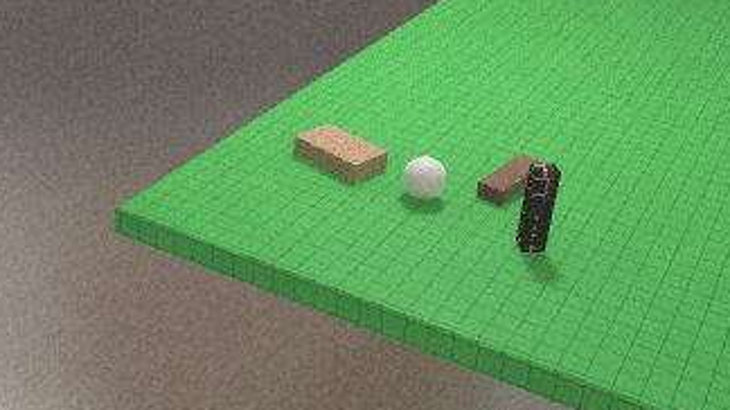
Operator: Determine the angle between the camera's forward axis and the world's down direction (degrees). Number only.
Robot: 61
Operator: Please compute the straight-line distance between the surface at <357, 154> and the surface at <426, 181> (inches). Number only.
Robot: 4
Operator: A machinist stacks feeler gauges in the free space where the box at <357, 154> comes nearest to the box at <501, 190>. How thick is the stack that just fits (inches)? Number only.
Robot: 4
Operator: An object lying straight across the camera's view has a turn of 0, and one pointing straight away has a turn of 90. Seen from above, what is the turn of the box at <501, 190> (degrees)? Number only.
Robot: 55
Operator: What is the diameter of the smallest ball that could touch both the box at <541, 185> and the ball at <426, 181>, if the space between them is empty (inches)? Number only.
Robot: 3
